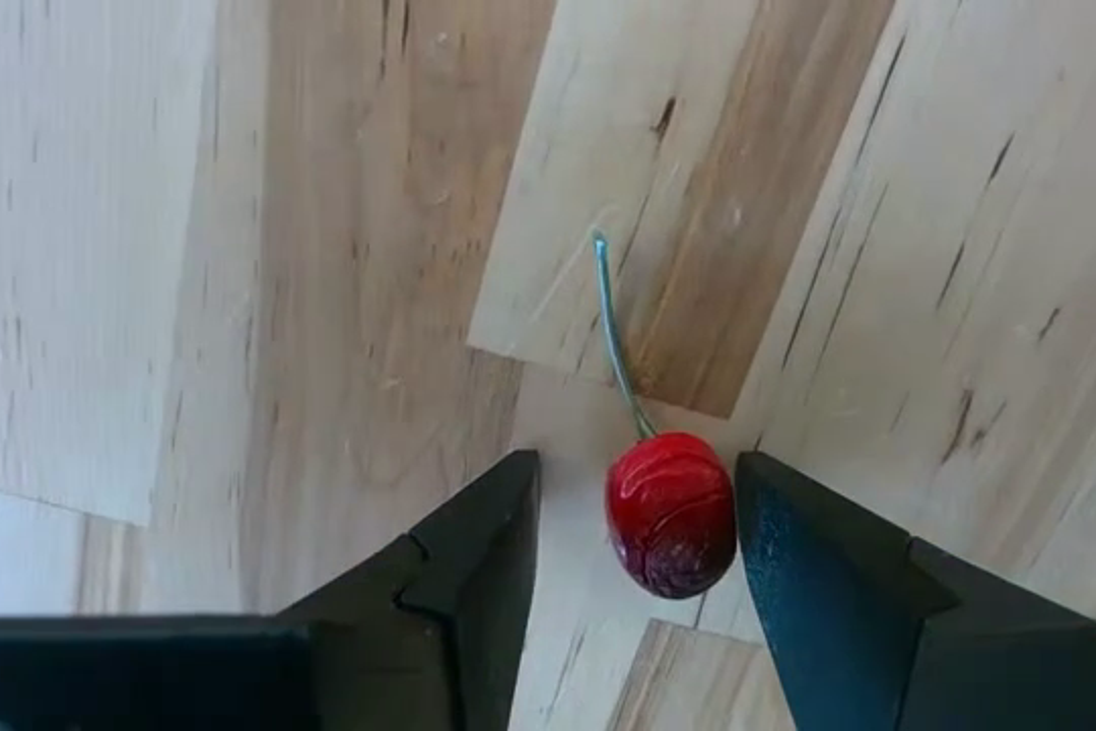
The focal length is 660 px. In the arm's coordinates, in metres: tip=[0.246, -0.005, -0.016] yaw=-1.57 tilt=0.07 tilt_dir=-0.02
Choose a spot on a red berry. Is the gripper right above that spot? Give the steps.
Red berry: pixel (670, 514)
Going straight down, the gripper lands at: (650, 485)
Offset right in the image ≈ 0.002 m
Offset up in the image ≈ 0.001 m
Image right, in the arm's axes = (cos(yaw), sin(yaw)) = (cos(-1.57), sin(-1.57)) = (0.001, -1.000)
Image up, in the arm's axes = (-sin(yaw), cos(yaw)) = (1.000, 0.001)
Move = offset right × image right + offset up × image up = 0.002 × (0.001, -1.000) + 0.001 × (1.000, 0.001) = (0.001, -0.002) m
Goal = tip + move = (0.246, -0.005) + (0.001, -0.002) = (0.247, -0.007) m
Distance to move = √(0.001² + (-0.002)²) = 0.002 m
Lined up (within 0.02 m)? 0.002 < 0.02, so yes
